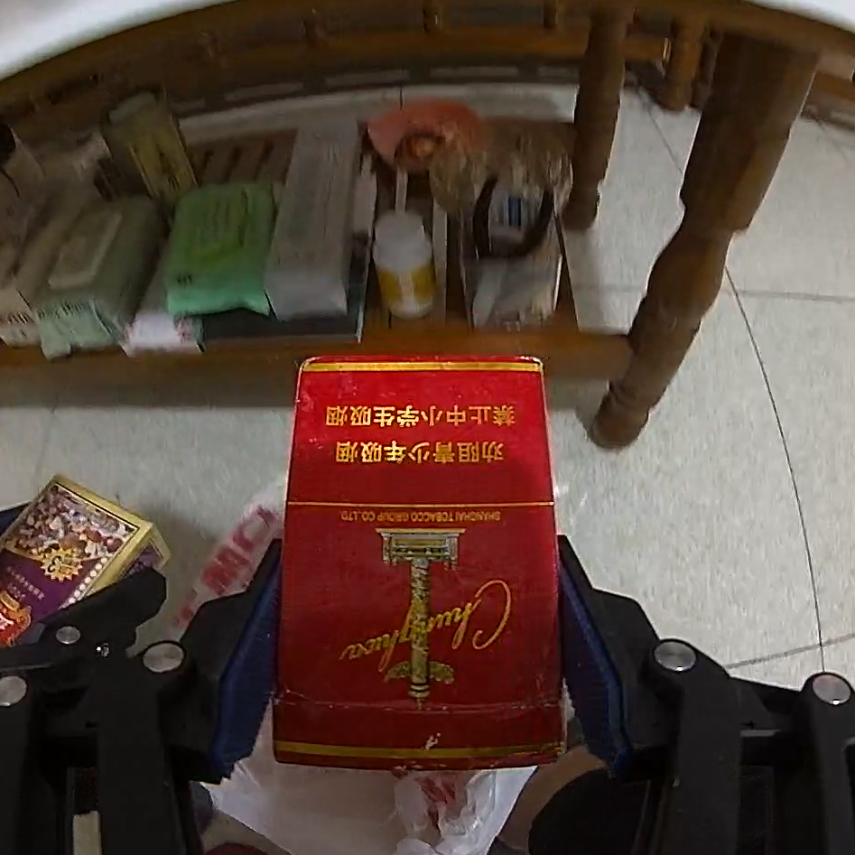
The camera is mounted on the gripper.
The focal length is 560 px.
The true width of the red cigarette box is 52 mm.
